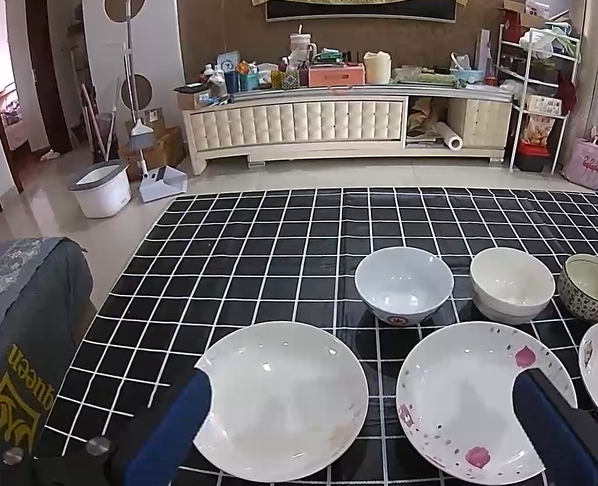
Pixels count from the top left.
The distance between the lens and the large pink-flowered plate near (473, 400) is 298 mm.
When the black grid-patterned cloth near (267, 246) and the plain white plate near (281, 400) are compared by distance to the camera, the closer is the plain white plate.
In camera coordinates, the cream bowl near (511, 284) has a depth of 404 mm.
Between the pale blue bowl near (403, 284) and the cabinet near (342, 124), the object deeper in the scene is the cabinet.
